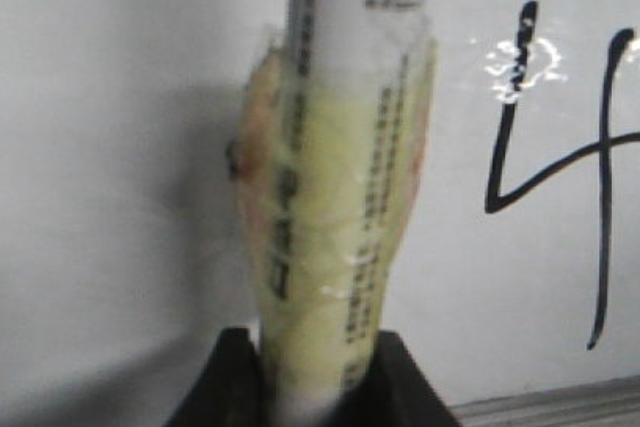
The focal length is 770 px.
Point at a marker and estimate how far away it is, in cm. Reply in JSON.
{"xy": [336, 109], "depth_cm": 8.3}
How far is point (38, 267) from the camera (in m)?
0.120
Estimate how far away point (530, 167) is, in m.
0.146
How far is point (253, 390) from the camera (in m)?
0.094
